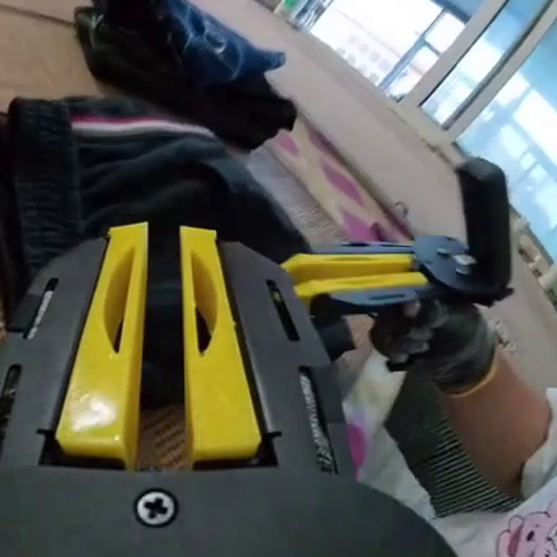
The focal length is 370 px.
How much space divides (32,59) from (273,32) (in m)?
1.398

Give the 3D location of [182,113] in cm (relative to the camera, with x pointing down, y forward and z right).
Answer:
(-28.0, 56.8, -15.4)

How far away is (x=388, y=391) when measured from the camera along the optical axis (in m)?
0.498

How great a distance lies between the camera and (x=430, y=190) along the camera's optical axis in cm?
140.5

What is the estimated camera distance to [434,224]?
142.1 cm

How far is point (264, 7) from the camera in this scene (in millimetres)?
1455

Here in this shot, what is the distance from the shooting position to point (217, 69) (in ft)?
1.775

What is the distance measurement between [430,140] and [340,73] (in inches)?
18.26

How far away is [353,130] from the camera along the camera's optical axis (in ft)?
4.711

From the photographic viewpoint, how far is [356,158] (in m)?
1.450

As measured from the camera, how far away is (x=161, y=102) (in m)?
0.548

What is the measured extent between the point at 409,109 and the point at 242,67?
1.136 metres

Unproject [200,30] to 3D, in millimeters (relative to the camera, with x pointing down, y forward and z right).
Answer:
(-397, 499, -105)

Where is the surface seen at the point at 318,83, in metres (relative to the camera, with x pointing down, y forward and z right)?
(-0.809, 1.442, 0.206)

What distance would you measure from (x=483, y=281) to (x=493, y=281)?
0.010 meters

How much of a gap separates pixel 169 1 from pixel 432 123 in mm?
1302

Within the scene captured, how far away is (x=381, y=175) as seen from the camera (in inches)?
56.58

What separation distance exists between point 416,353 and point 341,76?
1.437 m
